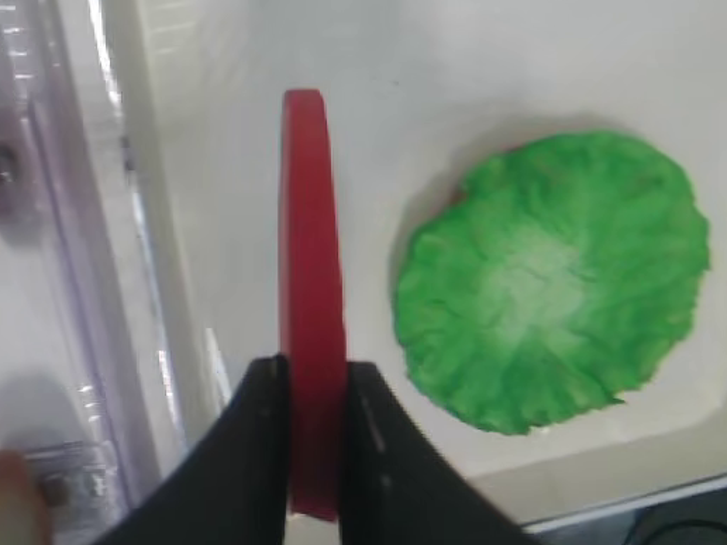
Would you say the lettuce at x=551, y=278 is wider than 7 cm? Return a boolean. True
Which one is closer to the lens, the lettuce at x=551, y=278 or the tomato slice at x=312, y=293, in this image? The tomato slice
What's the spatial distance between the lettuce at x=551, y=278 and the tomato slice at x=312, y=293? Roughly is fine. Around 17 cm
